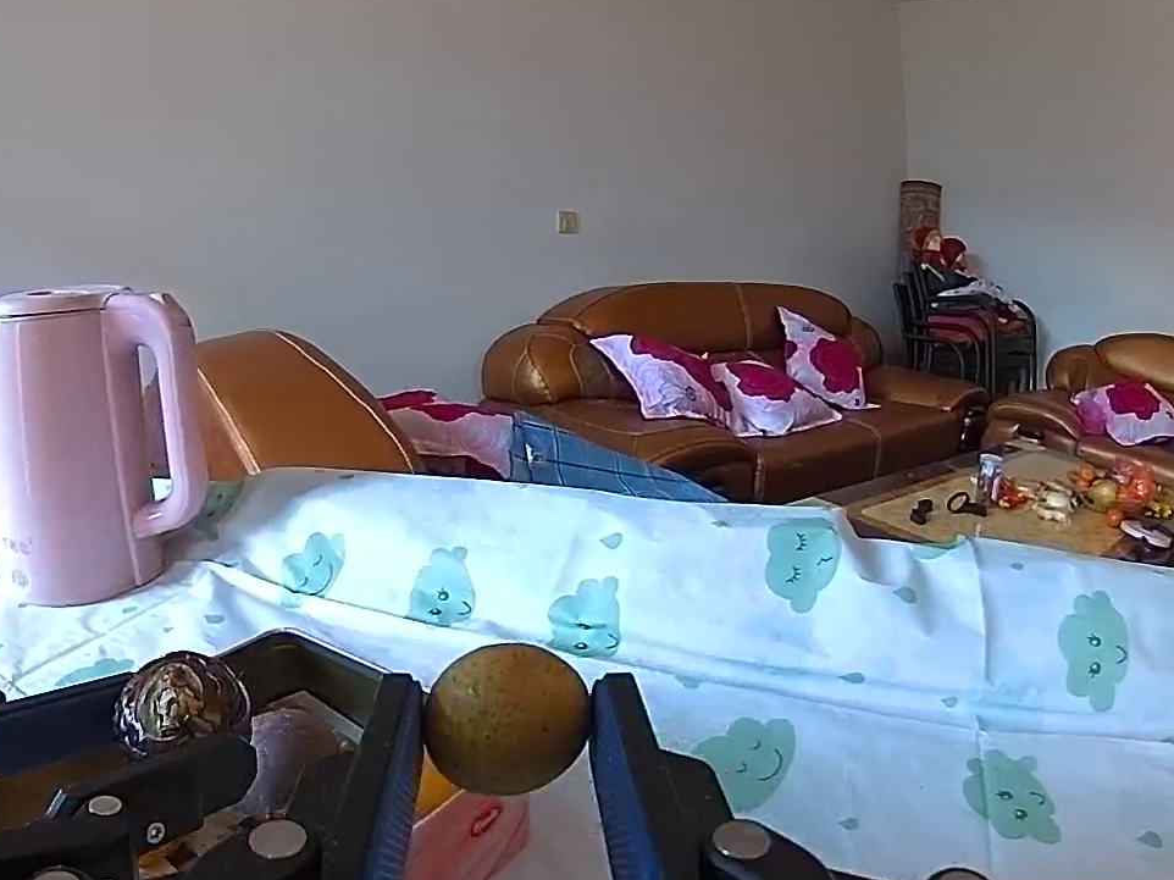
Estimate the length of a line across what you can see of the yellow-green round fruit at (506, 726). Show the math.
True span: about 2.4 cm
Endpoints: (506, 645), (506, 795)
Span in pixels = 795 - 645 = 150 px
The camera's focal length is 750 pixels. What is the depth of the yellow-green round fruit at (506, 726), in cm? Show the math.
Depth = focal length * true span / span in pixels = 750 * 2.4 / 150 = 12.0 cm
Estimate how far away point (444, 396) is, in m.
2.65
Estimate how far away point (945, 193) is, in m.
3.55
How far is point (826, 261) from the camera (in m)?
3.48
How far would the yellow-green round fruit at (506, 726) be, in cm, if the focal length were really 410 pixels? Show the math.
Depth = focal length * true span / span in pixels = 410 * 2.4 / 150 = 6.6 cm
